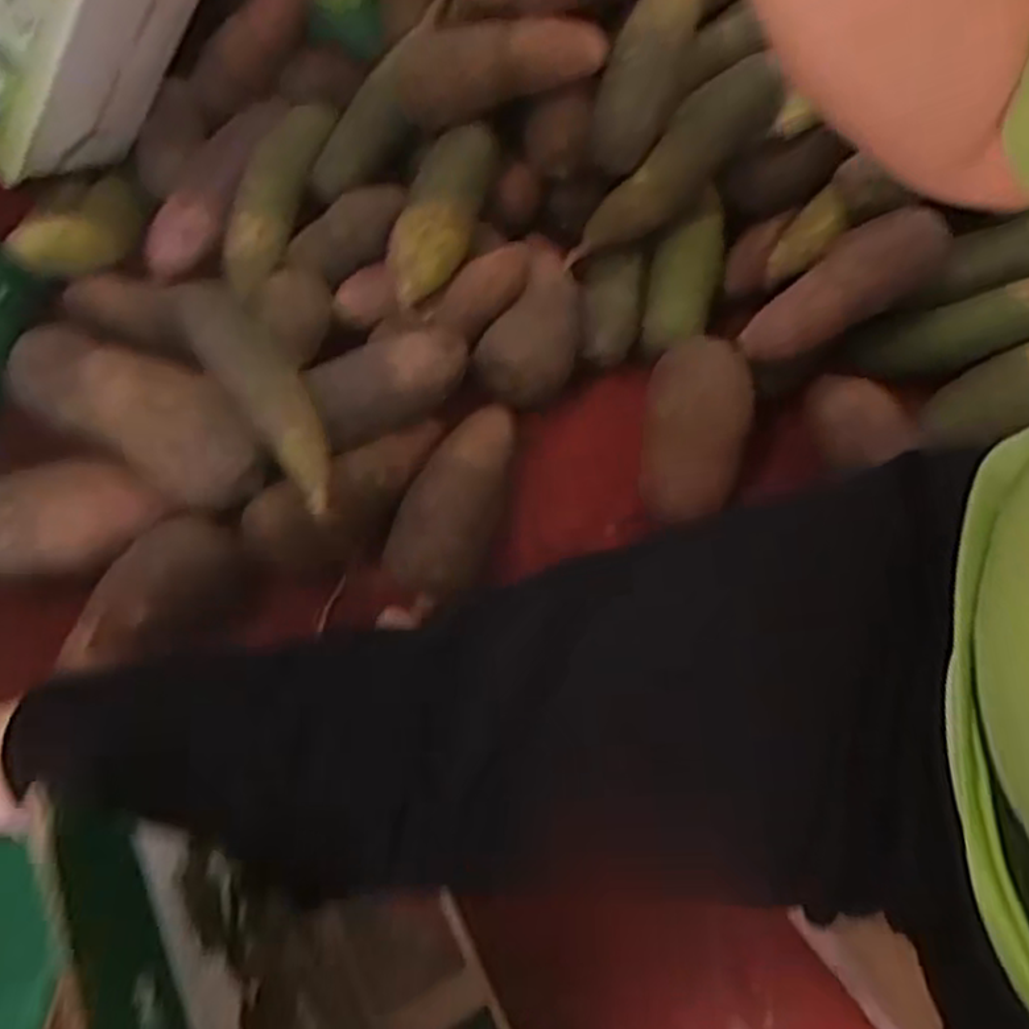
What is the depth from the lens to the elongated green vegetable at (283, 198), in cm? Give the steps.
Opposite edges: (312, 102), (238, 295)
Actual size parallel to the image plane ≈ 18.4 cm
Size in pixels = √((312 - 238)² + (295 - 102)²) = 207 px
Focal length ≈ 910 px
Distance from the camera = focal length · actual size / size in pixels = 910 · 18.4 / 207 = 80.9 cm
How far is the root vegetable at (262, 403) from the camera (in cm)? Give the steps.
Opposite edges: (176, 292), (330, 502)
Actual size parallel to the image plane ≈ 20.3 cm
Size in pixels = √((330 - 176)² + (502 - 292)²) = 260 px
Distance from the camera = focal length · actual size / size in pixels = 910 · 20.3 / 260 = 71.0 cm
